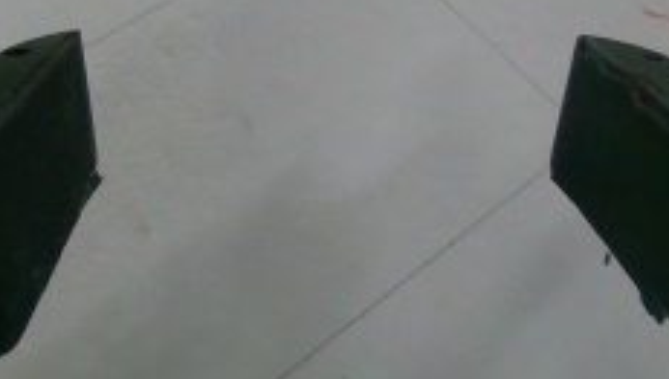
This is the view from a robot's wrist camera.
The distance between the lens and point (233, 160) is 6 in.
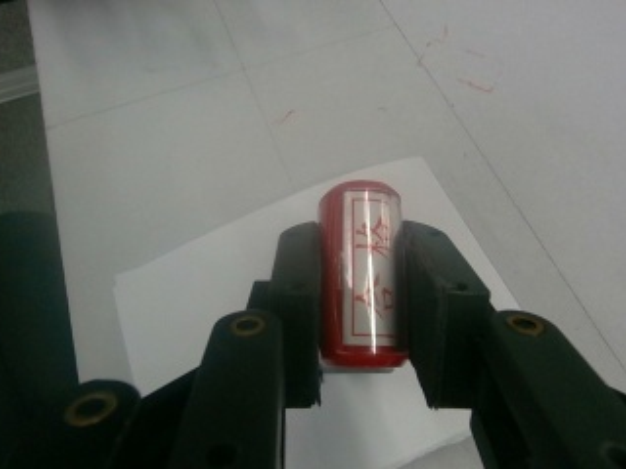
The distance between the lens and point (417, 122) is 8 in.
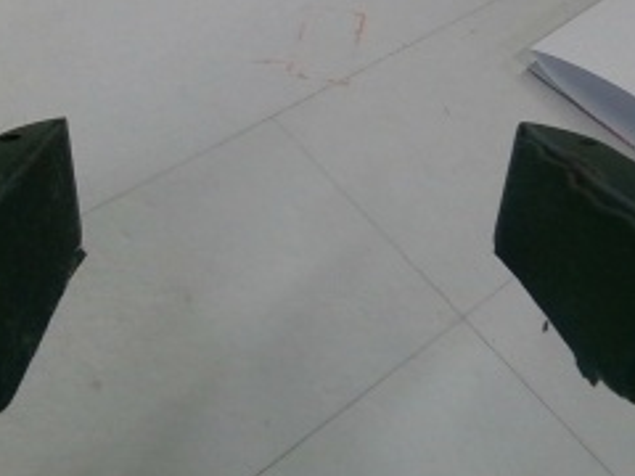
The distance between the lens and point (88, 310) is 6 in.
